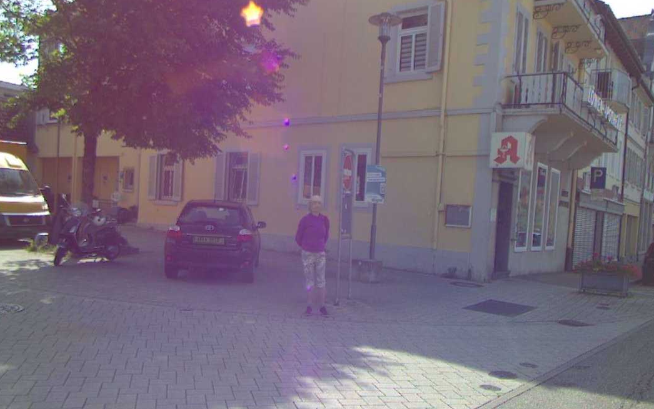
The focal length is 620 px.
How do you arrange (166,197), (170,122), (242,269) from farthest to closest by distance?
(166,197)
(170,122)
(242,269)

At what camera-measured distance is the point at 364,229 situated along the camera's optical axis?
17.2 metres

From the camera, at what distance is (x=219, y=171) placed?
20.9 meters

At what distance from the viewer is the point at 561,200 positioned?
71.1ft

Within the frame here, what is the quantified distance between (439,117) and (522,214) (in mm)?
4130

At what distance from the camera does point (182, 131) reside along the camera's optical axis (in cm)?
1459

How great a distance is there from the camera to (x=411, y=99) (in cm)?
1641

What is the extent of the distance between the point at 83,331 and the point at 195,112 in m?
8.03

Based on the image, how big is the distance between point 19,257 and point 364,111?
9480mm

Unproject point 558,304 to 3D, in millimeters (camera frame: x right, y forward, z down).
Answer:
(4391, 11853, 1830)

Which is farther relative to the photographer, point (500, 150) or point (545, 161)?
point (545, 161)

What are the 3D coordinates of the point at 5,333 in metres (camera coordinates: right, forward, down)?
(-3.54, 6.59, 1.36)

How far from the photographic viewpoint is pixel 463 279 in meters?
14.3

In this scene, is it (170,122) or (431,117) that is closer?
(170,122)

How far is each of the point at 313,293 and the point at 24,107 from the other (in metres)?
9.23

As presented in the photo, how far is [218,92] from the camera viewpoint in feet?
48.3

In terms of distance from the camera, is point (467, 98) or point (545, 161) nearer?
point (467, 98)

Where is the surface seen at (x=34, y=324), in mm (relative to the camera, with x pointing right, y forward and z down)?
(-3437, 7028, 1356)

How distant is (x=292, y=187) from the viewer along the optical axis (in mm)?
18921

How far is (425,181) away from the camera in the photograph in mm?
16079

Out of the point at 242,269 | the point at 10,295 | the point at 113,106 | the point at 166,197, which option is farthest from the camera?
the point at 166,197

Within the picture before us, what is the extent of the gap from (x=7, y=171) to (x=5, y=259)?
6.08 meters

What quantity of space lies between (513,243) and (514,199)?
4.17 ft
